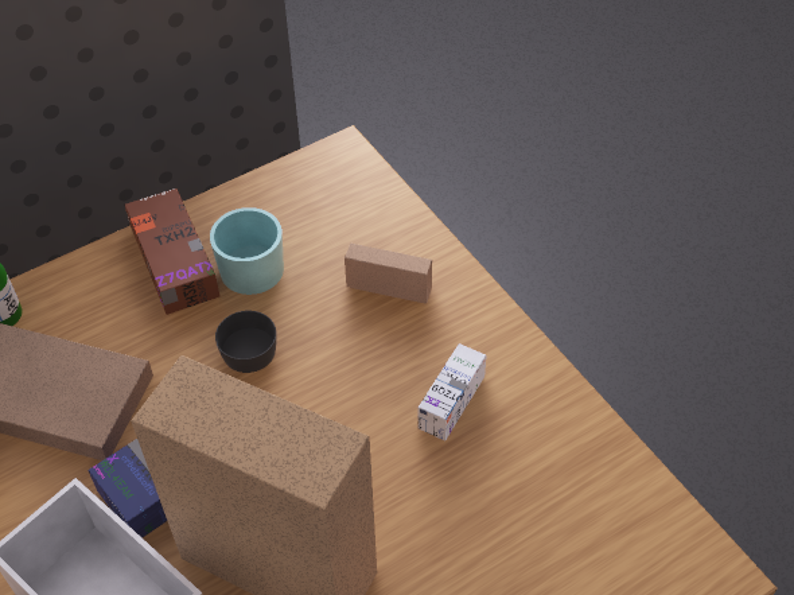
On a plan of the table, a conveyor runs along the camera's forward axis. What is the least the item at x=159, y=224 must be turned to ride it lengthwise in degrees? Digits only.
23
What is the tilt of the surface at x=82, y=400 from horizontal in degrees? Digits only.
0
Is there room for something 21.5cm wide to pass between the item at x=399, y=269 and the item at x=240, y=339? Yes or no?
No
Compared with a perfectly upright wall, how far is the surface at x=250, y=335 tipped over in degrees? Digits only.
89
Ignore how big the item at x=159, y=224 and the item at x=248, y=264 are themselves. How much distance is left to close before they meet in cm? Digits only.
0.7
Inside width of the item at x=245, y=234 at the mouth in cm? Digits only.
6.8
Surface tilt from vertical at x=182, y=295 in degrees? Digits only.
0
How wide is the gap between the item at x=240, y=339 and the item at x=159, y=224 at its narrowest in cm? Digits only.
5.1
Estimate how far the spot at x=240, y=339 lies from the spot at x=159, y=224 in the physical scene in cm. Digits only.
16.8
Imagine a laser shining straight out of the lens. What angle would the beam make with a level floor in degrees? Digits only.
51
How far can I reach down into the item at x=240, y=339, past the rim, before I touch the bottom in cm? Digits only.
2.5
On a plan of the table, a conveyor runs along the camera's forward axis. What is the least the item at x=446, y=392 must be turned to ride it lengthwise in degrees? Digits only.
30
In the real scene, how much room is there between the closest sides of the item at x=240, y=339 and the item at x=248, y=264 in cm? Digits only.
4.3
